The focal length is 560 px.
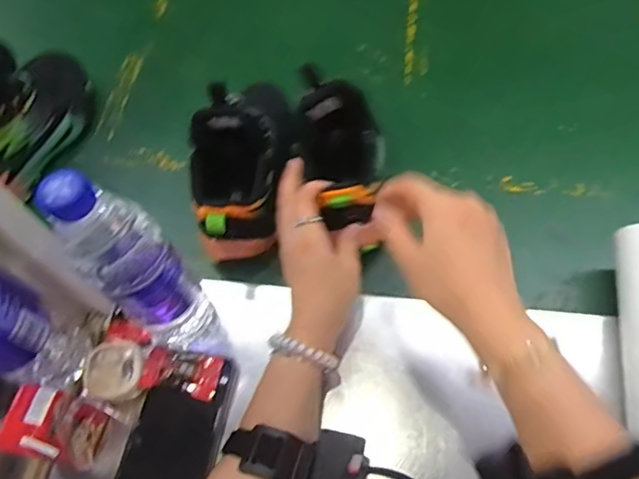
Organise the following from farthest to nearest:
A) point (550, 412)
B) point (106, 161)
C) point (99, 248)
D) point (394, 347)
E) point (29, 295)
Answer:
point (106, 161), point (394, 347), point (29, 295), point (99, 248), point (550, 412)

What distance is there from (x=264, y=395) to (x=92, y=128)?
1.402ft

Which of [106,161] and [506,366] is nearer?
[506,366]

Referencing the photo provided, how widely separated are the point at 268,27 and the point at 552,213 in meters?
0.491

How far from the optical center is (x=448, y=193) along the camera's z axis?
14.11 inches

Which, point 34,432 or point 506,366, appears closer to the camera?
point 506,366

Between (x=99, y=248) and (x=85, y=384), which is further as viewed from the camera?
(x=85, y=384)

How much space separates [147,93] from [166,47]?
7.4 cm

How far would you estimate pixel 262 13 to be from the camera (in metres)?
0.812

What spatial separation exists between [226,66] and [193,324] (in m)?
0.424

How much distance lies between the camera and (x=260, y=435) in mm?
427

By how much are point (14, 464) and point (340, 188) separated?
1.228 feet

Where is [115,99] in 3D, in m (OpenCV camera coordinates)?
(-0.257, -0.178, 0.727)

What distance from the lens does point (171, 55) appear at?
764 millimetres

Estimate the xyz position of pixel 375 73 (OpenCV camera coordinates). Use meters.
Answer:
(0.072, -0.212, 0.710)

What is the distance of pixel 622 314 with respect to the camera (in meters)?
0.483

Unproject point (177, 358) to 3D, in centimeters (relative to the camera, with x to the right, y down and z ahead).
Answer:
(-12.4, 10.5, 50.1)

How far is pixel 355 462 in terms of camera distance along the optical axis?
41.4 cm

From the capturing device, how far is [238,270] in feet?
1.895

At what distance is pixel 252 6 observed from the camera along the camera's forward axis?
0.805 meters

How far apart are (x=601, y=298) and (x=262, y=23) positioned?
59.0 centimetres

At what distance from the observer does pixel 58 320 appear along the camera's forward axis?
50.5 centimetres

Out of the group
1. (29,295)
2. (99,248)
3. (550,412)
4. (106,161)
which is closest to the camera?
(550,412)
